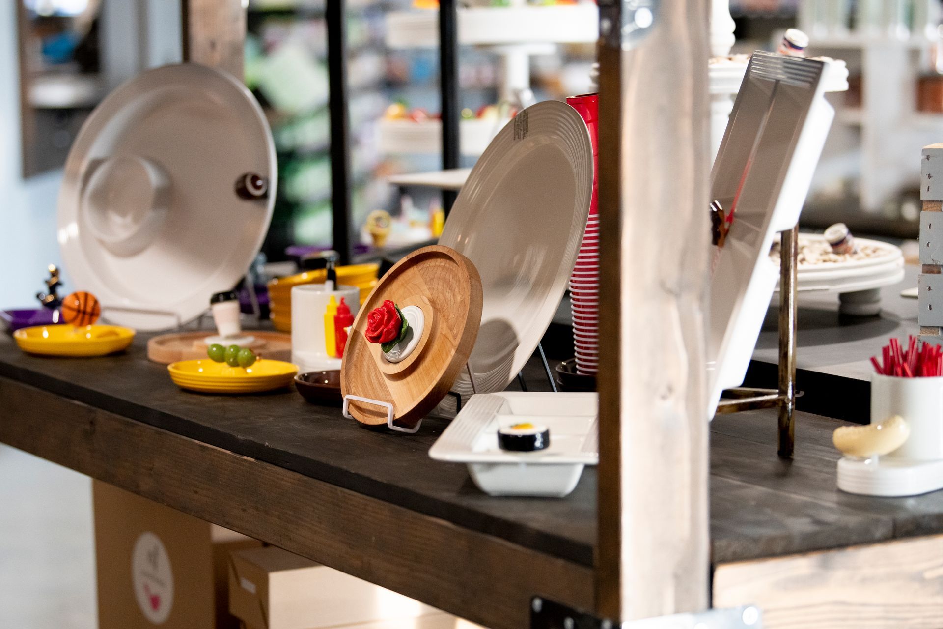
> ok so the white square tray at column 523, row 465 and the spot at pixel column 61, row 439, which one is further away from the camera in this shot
The spot at pixel column 61, row 439
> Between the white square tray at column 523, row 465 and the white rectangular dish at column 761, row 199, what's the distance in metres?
0.3 m
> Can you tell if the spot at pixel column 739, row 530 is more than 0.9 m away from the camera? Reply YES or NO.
YES
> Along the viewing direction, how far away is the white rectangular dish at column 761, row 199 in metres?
1.7 m
